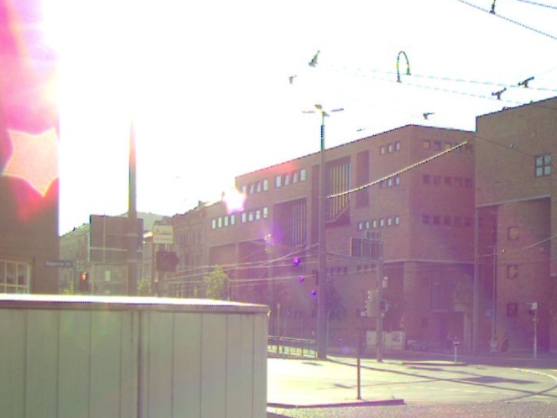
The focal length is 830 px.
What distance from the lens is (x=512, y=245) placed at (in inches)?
2873

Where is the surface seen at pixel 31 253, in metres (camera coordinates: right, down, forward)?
(-8.13, 1.48, 27.94)

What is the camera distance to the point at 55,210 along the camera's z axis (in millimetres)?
28472

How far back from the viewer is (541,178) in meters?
71.1

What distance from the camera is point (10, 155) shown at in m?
28.0

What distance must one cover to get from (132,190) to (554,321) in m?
39.0

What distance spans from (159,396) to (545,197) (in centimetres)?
6058

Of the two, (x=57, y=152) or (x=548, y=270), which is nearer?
(x=57, y=152)

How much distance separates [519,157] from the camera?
7326 cm

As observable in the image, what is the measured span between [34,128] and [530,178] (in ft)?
174

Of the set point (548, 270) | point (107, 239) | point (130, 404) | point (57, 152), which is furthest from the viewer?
point (548, 270)

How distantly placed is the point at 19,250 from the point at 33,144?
3.39 m

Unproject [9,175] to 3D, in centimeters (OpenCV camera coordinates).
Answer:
(-873, -96, 2791)

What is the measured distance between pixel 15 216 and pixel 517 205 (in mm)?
54366

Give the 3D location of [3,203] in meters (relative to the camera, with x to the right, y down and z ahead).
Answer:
(-8.89, -0.09, 27.73)

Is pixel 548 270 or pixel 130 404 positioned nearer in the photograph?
pixel 130 404

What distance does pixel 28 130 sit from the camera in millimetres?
28408

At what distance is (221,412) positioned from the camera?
14.4 meters

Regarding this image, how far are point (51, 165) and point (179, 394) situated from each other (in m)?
11.8

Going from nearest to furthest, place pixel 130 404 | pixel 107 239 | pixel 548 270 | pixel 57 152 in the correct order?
pixel 130 404, pixel 57 152, pixel 107 239, pixel 548 270

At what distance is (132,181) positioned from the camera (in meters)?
33.4

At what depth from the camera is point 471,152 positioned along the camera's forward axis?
7792cm

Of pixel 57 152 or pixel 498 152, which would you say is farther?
pixel 498 152
